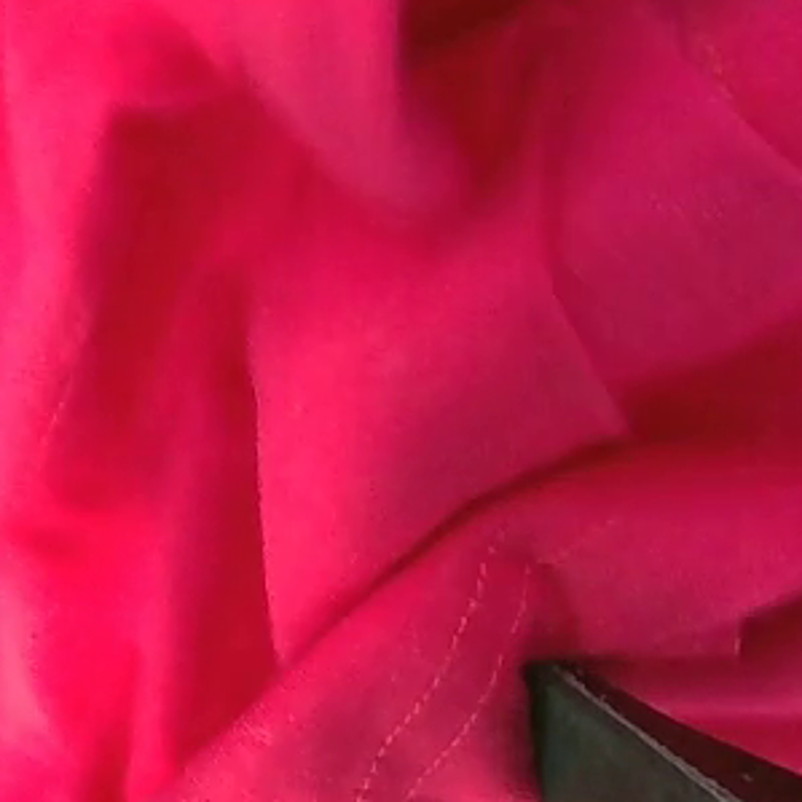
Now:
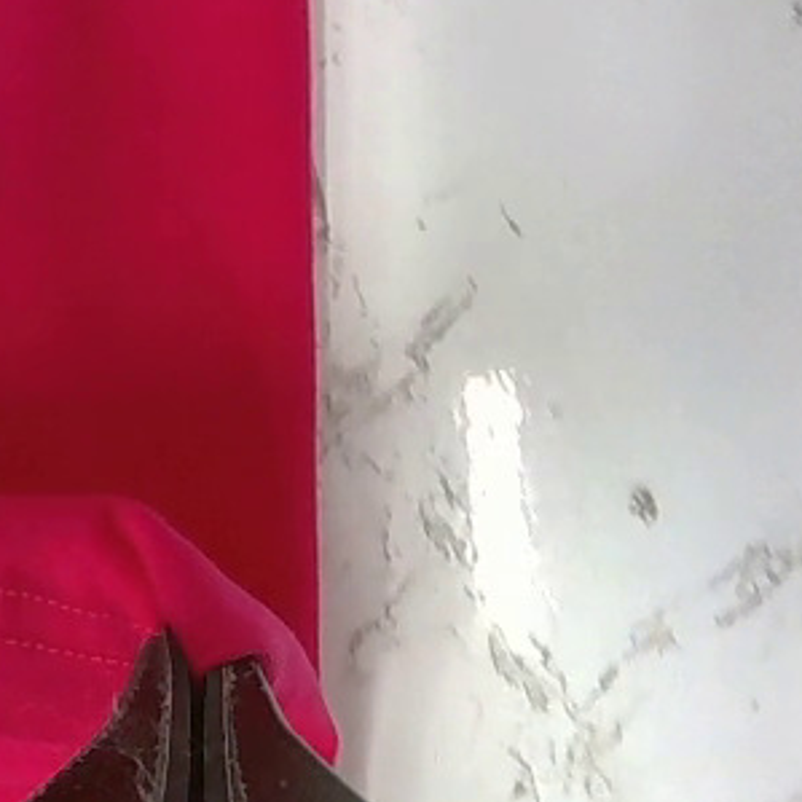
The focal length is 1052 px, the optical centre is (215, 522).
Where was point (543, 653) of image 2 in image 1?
out of view
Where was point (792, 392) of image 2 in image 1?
out of view
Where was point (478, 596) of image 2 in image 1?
out of view
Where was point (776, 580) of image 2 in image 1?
out of view
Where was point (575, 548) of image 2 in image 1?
out of view
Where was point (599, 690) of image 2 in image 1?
out of view
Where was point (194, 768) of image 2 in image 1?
on the gripper
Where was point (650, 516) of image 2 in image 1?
out of view
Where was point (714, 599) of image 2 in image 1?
out of view
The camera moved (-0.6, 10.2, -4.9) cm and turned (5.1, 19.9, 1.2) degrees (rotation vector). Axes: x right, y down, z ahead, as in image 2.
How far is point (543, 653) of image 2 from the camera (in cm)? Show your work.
In image 1: out of view, so can't triangulate
Depth: about 22.1 cm
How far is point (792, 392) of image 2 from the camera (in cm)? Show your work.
In image 1: out of view, so can't triangulate
Depth: about 20.2 cm
